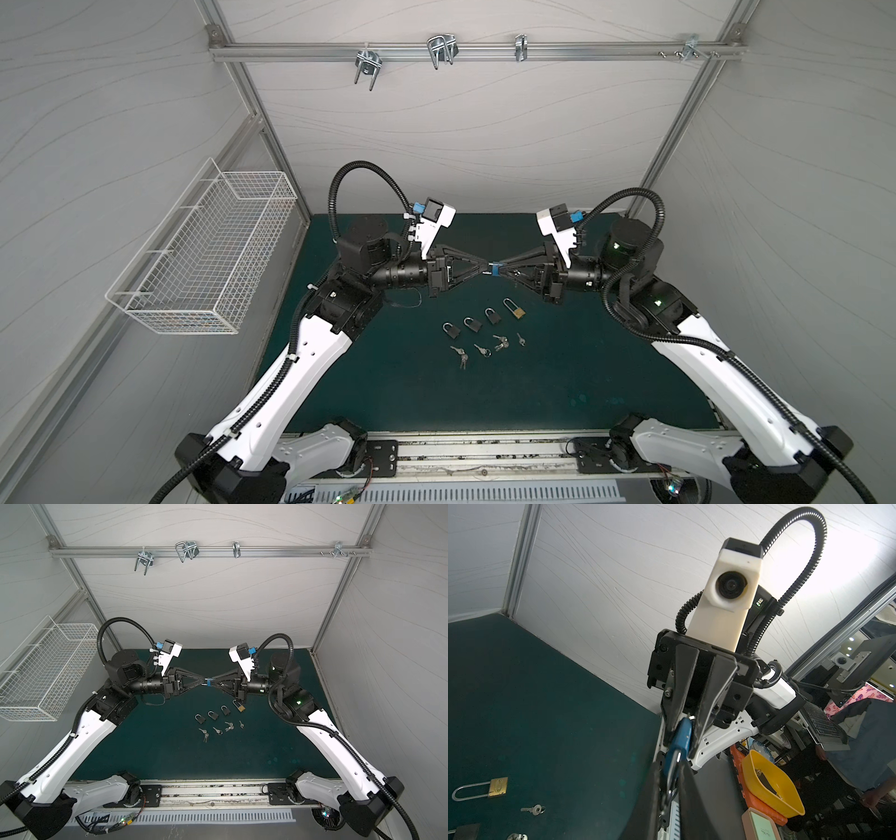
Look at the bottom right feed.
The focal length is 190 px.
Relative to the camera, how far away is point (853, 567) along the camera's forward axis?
0.561 m

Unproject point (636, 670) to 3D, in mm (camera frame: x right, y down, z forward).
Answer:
(-148, -8, 788)

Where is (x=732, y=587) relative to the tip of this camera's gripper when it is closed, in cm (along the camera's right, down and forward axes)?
(4.6, -10.6, 4.0)

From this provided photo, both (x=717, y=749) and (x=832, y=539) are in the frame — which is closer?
(x=717, y=749)

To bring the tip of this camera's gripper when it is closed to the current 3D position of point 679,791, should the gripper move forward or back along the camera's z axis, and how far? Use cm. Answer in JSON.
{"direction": "back", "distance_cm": 2.1}

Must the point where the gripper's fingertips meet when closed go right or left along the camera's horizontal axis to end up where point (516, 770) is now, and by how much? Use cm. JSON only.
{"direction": "left", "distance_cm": 33.2}

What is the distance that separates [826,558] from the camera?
559 mm

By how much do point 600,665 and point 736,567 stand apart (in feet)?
2.484

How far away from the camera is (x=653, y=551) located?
598 mm

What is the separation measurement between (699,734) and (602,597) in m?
0.688

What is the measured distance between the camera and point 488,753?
1.297 ft

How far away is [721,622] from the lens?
0.169 m

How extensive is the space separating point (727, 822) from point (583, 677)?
0.684 meters

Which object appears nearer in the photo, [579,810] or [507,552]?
[579,810]

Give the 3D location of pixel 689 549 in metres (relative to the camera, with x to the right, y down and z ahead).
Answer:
(0.053, -0.365, 0.585)

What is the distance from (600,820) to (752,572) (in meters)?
0.533

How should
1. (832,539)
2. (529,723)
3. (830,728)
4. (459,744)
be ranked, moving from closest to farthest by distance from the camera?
(459,744)
(529,723)
(832,539)
(830,728)

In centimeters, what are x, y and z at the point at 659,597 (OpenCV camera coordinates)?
(-4.5, -24.5, 65.8)

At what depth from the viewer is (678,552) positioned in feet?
1.942

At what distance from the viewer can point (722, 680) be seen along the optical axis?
150mm

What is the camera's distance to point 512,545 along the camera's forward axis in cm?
59.5

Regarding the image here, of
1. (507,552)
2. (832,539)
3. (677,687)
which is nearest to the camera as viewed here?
(677,687)

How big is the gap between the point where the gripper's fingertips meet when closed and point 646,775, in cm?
54.6

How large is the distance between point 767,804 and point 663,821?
43.5 cm

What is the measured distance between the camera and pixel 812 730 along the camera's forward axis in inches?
25.24

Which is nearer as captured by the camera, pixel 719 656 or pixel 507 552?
pixel 719 656

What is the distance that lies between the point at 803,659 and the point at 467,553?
1081 mm
